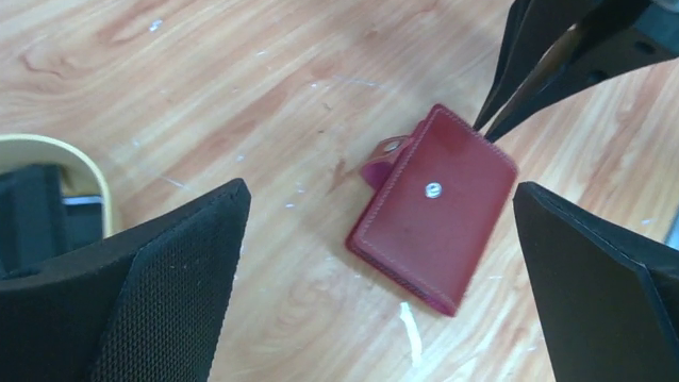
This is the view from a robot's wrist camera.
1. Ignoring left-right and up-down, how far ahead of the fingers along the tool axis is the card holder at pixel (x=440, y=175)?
Projected onto the approach axis, the distance from the fingertips to the card holder at pixel (x=440, y=175) comes to 75 mm.
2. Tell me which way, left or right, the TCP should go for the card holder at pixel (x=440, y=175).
The side of the gripper that the card holder at pixel (x=440, y=175) is on is the right.
